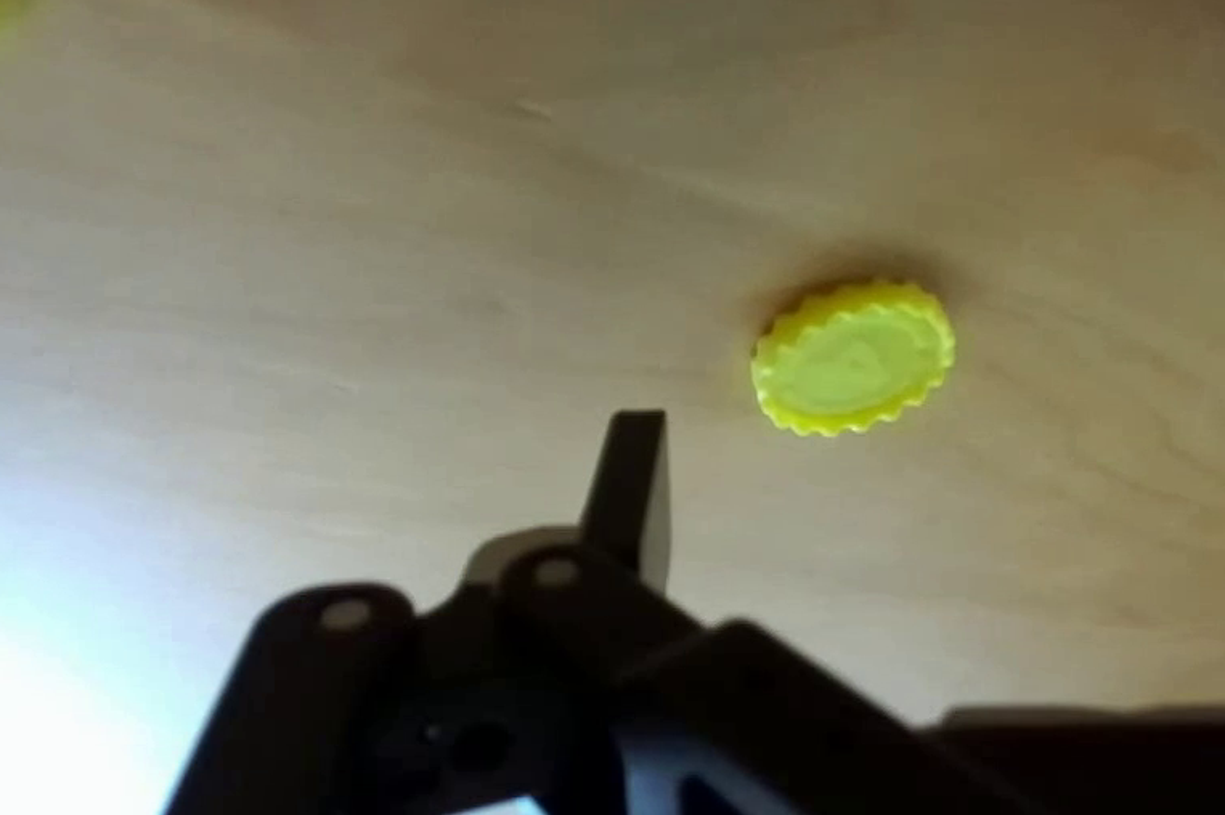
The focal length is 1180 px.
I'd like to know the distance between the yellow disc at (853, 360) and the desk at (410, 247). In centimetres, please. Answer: Around 6.7 centimetres.
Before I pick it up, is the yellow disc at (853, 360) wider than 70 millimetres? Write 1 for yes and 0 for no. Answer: 0
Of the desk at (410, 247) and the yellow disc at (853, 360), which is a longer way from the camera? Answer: The yellow disc is farther.
